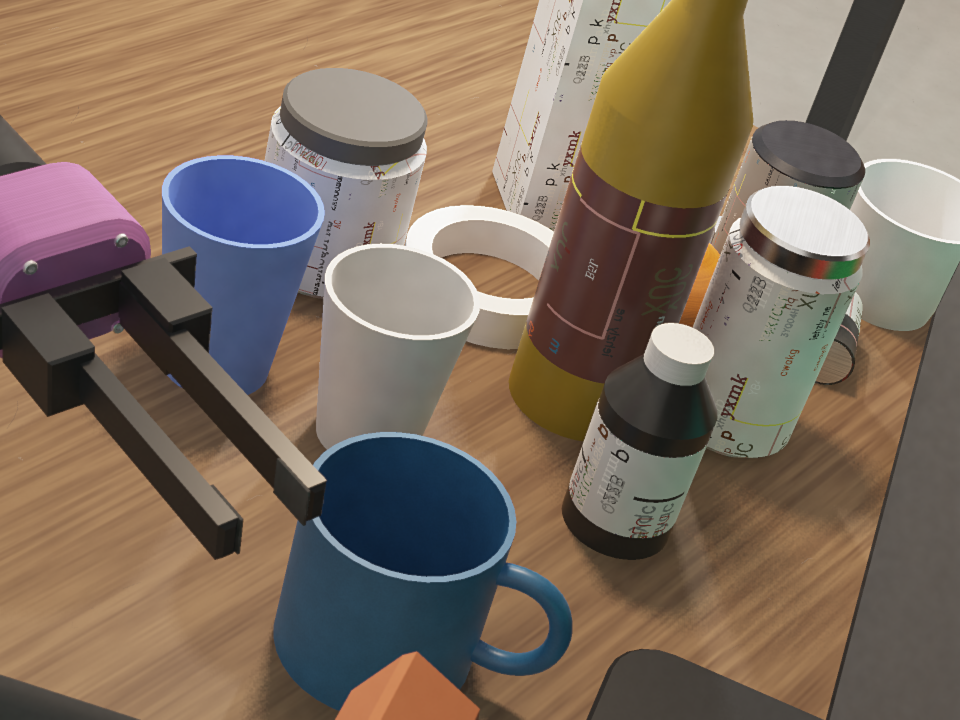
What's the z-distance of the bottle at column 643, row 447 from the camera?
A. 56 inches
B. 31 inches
B
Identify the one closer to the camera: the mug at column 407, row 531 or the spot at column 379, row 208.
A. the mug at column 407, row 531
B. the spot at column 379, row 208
A
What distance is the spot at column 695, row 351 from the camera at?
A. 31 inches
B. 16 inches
A
